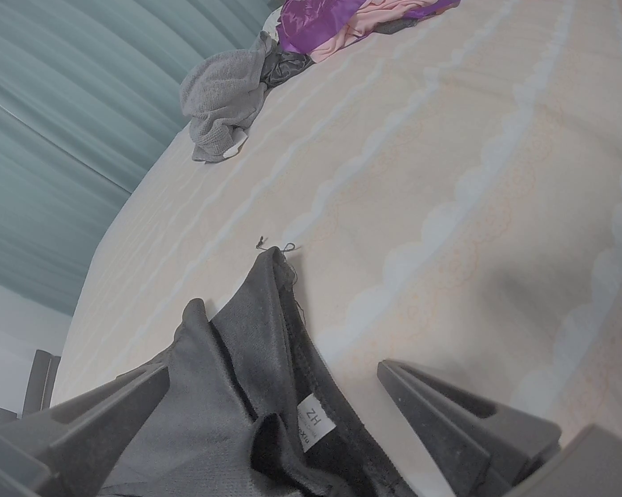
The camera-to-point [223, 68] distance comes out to 31 centimetres.
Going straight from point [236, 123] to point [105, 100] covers 137 centimetres.
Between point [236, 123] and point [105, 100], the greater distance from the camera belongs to point [105, 100].
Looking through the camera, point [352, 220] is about 14 centimetres away.
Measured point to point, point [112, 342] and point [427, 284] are 41 centimetres apart.
